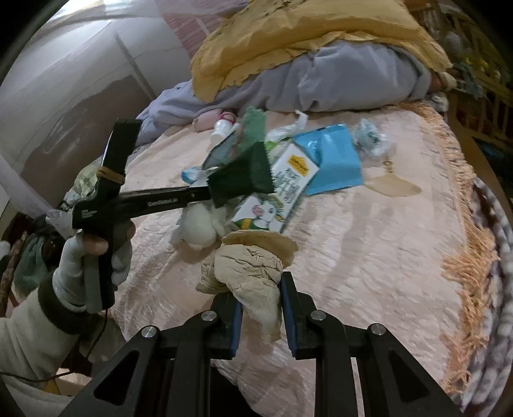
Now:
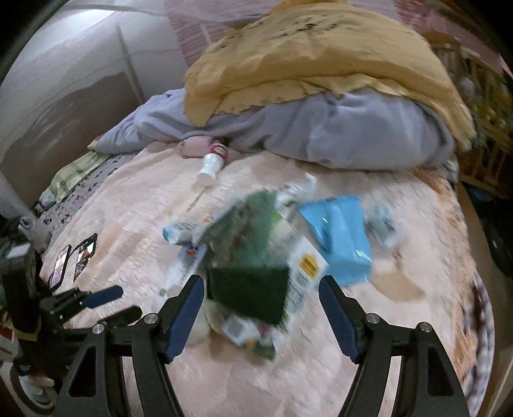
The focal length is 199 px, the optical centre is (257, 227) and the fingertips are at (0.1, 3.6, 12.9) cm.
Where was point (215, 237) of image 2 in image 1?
[221, 161]
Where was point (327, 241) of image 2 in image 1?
[319, 156]
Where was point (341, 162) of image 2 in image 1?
[327, 101]
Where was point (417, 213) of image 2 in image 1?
[404, 131]
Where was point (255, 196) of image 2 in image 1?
[246, 115]
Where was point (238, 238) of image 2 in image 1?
[235, 147]
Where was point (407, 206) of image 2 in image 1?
[393, 127]
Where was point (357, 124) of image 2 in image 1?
[332, 67]
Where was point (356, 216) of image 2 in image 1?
[344, 137]
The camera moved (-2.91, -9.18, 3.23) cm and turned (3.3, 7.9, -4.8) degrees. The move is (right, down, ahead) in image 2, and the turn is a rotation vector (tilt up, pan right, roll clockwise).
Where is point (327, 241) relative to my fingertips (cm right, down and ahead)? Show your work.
Same point in image 1: (319, 156)
Lens distortion: too large to triangulate
Estimated depth: about 22.7 cm
Right of the camera: about 8.3 cm
Down from the camera: about 1.6 cm
Offset = (right, down, depth) - fingertips = (8.3, 1.6, 22.7) - (0.1, 3.6, 12.9) = (8.2, -2.0, 9.8) cm
Is that point where the fingertips would close? no
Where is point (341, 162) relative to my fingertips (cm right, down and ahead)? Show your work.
Same point in image 1: (327, 101)
Lens distortion: too large to triangulate
Estimated depth: about 26.8 cm
Right of the camera: about 12.6 cm
Down from the camera: about -9.7 cm
Offset = (right, down, depth) - fingertips = (12.6, -9.7, 26.8) - (0.1, 3.6, 12.9) = (12.5, -13.3, 13.9) cm
Is that point where the fingertips would close? no
